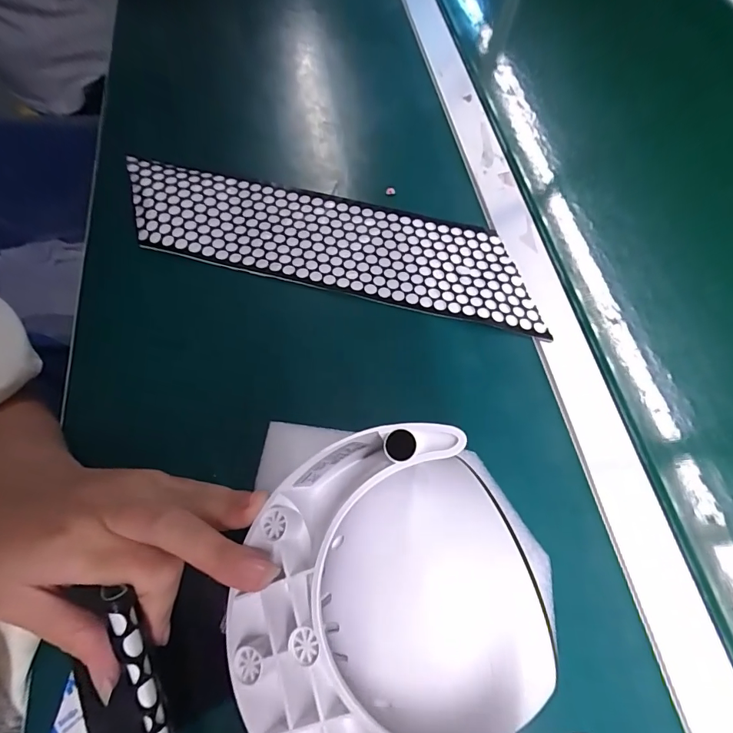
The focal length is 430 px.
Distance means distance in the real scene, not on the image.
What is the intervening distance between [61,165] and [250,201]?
0.50 m

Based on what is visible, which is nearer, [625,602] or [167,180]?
[625,602]

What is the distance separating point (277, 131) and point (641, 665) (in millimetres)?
579

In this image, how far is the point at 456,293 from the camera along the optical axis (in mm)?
348

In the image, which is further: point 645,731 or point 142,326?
point 142,326

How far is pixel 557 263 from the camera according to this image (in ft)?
1.23

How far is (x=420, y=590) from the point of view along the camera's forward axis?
0.16m

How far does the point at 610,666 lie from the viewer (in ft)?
0.83

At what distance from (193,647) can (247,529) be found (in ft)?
0.39

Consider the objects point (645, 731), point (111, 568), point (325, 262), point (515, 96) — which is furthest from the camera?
point (515, 96)

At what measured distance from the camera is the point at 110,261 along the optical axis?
34.9cm

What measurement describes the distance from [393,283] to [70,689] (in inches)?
12.79

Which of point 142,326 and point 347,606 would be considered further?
point 142,326

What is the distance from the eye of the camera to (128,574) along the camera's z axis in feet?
0.52

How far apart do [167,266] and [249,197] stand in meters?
0.10

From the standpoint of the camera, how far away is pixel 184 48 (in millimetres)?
512

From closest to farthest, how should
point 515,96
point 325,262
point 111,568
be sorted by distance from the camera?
point 111,568, point 325,262, point 515,96

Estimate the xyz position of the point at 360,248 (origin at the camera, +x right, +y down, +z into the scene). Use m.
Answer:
(-0.005, -0.100, 0.364)

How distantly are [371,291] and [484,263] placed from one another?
0.334 feet

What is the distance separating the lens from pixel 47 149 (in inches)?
26.26

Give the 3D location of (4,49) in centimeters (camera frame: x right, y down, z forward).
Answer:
(-58.7, -51.4, 69.3)

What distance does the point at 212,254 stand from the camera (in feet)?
1.16

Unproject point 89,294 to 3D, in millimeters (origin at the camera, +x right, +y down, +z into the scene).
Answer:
(-230, -60, 356)
